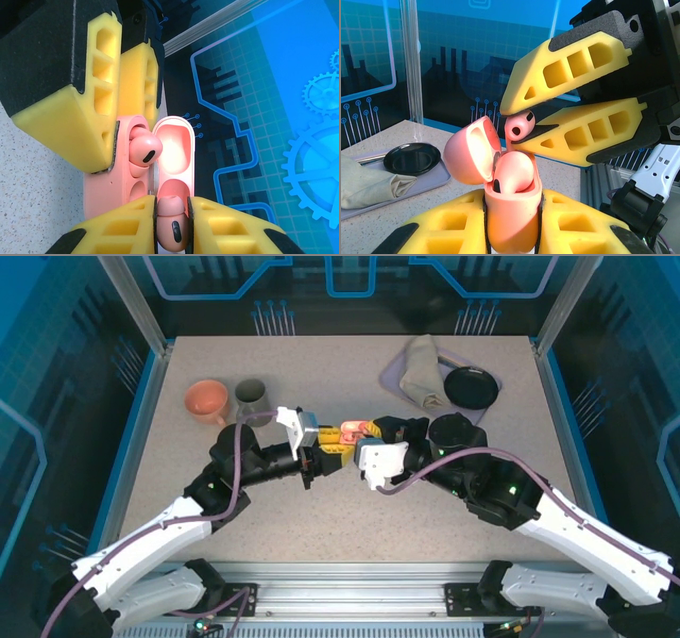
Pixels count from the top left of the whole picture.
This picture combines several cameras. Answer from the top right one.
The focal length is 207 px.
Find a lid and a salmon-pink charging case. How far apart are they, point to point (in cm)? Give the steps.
Lid: at (468, 151), depth ~ 6.6 cm
Salmon-pink charging case: at (511, 235), depth ~ 6.9 cm
Difference in the image plane ~ 3.2 cm
Depth difference = 6.9 - 6.6 = 0.3 cm
Distance = sqrt(difference in the image plane**2 + depth difference**2) = sqrt(3.2**2 + 0.3**2) = 3.2 cm
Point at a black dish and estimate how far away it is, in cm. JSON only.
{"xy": [412, 157], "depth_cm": 60.5}
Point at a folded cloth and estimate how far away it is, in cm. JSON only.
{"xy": [368, 182], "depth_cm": 49.0}
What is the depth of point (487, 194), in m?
0.071
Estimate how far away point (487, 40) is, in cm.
68.4
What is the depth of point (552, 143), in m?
0.100
